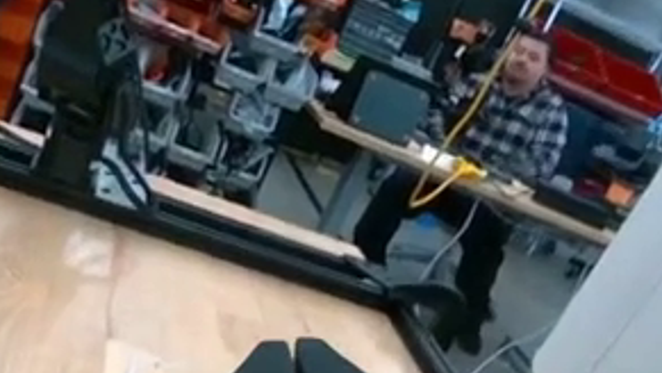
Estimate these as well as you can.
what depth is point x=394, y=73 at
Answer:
About 238.4 centimeters
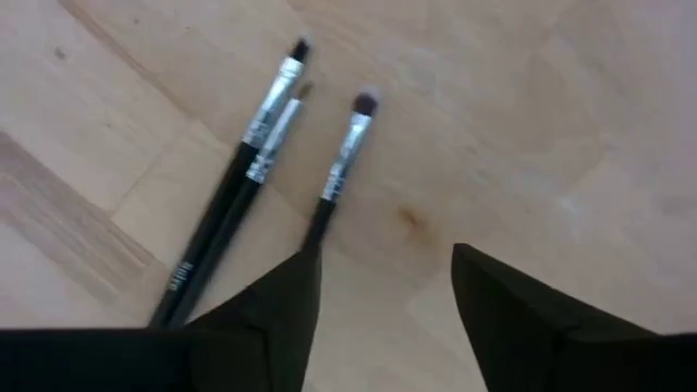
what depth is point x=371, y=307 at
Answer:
About 13.3 centimeters
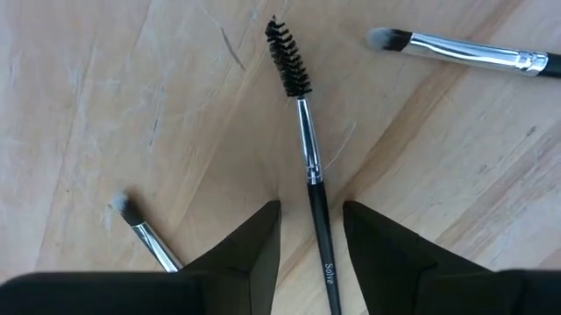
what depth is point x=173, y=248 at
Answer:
About 11.6 centimeters
